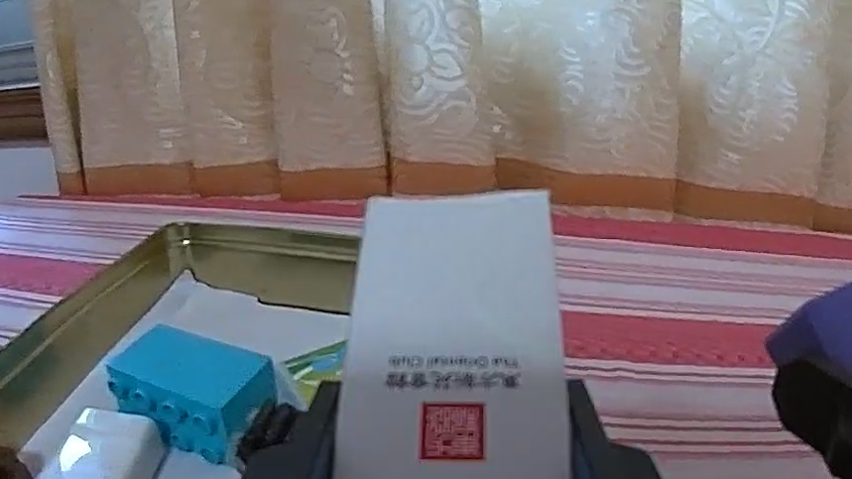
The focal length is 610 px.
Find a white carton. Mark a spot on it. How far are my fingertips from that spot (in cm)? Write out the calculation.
Where the fingertips would meet: at (448, 403), depth ≈ 13.1 cm
White carton: at (453, 432), depth ≈ 9.9 cm
Ahead = object depth - fingertip depth = 9.9 - 13.1 = -3.2 cm
Right of the fingertips ≈ 0.1 cm
Down from the fingertips ≈ -0.3 cm
Distance = √(ahead² + right² + down²) = √((-3.2)² + 0.1² + (-0.3)²) = 3.2 cm
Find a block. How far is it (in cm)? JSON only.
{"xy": [199, 388], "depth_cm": 21.3}
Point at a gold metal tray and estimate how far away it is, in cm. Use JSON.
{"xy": [61, 347], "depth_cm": 23.1}
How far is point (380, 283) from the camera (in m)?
0.119
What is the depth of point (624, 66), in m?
0.448
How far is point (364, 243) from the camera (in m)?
0.126
